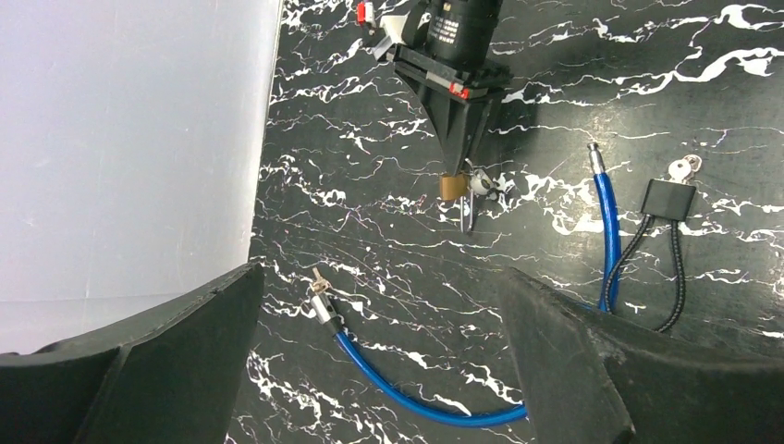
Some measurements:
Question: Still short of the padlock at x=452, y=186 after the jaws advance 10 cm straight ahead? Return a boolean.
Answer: true

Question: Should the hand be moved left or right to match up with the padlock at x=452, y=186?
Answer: right

